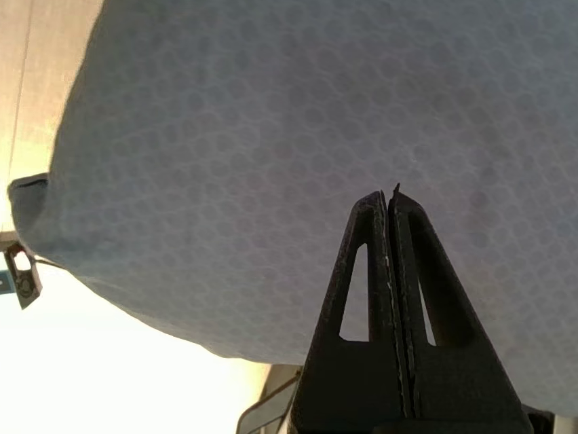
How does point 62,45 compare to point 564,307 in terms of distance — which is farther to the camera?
point 62,45

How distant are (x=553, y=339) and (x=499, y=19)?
0.116 m

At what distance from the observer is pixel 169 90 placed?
14.5 cm

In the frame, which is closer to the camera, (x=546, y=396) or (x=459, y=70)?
(x=459, y=70)

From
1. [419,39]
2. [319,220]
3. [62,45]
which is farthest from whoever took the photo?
[62,45]

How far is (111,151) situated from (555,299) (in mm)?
165

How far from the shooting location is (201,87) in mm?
141

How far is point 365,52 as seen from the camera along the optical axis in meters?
0.120

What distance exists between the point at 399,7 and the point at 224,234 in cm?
9.2

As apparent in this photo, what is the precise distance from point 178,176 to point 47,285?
0.644m

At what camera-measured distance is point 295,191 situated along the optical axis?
5.71 inches

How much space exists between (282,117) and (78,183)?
8.6 centimetres

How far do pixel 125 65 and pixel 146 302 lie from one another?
9.2cm

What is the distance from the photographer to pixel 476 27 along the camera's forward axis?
0.384ft

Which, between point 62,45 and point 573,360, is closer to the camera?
point 573,360

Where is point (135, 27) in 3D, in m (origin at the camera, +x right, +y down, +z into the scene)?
(-0.047, -0.059, 0.145)

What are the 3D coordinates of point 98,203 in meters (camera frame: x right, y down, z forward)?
(-0.069, -0.005, 0.171)

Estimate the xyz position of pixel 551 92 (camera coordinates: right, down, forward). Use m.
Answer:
(0.078, -0.038, 0.123)

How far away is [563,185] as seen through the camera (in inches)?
5.22

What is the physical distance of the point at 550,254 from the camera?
5.52 inches

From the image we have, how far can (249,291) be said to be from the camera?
0.170m

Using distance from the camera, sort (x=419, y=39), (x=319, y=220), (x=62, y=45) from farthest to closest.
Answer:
(x=62, y=45) > (x=319, y=220) > (x=419, y=39)

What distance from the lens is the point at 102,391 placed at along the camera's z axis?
772mm
